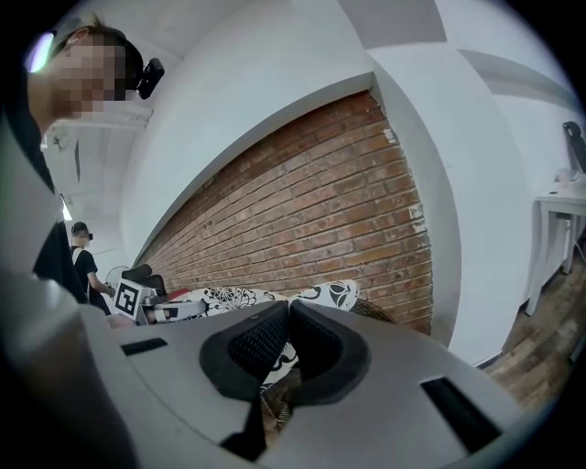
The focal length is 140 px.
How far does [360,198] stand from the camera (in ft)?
1.651

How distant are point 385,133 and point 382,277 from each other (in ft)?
1.953

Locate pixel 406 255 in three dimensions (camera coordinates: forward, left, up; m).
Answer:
(0.466, -0.469, -0.085)

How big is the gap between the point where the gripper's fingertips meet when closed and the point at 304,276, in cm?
57.2

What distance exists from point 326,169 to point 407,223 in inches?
15.62

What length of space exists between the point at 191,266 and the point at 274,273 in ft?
2.803

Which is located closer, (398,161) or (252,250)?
(398,161)

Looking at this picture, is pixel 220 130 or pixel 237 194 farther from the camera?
pixel 237 194

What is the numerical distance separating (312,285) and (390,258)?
0.370 m

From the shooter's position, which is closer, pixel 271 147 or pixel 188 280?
pixel 271 147

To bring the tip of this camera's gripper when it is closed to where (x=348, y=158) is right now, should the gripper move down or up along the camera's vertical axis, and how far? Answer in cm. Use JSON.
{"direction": "up", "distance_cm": 35.9}

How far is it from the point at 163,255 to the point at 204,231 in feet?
3.547

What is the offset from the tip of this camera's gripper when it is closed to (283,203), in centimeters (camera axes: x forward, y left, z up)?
(52.3, 2.9, 19.4)

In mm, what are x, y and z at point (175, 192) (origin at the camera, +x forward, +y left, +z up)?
(743, 771, 276)

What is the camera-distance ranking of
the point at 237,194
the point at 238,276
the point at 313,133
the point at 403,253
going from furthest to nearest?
1. the point at 238,276
2. the point at 237,194
3. the point at 313,133
4. the point at 403,253

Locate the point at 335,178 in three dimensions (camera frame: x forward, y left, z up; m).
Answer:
(0.524, -0.181, 0.228)

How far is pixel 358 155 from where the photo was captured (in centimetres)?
47.4

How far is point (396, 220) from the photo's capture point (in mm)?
464

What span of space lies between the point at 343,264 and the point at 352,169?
0.395m

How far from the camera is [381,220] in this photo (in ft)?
1.596

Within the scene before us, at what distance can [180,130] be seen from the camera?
25.57 inches

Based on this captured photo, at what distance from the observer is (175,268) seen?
1.226 meters

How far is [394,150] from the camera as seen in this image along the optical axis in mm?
417

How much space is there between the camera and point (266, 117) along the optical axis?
1.437ft

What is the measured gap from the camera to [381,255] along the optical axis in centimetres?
50.6

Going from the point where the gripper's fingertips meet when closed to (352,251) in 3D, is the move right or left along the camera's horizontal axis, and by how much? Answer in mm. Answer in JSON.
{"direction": "right", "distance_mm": 267}

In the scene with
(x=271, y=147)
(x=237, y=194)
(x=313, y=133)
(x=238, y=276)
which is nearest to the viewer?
(x=313, y=133)
